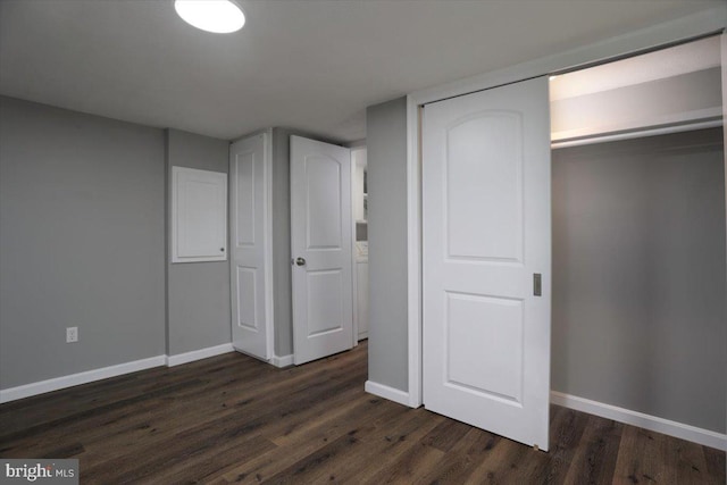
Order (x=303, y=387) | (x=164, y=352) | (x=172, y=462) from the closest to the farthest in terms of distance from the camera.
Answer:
(x=172, y=462) < (x=303, y=387) < (x=164, y=352)

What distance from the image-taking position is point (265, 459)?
6.36 ft

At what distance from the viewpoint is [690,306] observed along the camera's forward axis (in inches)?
81.7

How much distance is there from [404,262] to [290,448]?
134cm

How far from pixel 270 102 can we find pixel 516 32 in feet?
5.63

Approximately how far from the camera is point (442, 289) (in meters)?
2.40

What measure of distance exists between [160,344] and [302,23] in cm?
305

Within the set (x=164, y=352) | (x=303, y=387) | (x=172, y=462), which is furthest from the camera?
(x=164, y=352)

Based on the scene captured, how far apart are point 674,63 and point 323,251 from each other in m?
2.83

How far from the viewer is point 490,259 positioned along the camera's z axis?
7.18ft

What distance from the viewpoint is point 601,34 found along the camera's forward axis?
1774 mm

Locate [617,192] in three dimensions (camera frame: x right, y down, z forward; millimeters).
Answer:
(1613, -318, 2297)

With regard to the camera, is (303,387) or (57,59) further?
(303,387)

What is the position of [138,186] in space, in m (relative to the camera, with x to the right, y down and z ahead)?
(-2.02, -0.50, 3.23)

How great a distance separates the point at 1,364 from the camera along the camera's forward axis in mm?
2584

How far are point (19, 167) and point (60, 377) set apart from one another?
1625mm

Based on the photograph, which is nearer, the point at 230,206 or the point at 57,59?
the point at 57,59

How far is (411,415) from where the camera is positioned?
241 cm

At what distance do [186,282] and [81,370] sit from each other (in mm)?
1036

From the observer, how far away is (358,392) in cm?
277

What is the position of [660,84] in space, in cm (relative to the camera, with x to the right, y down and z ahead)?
(176, -94, 214)

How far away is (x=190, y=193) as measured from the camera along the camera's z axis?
347cm

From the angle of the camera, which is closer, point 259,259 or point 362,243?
point 259,259
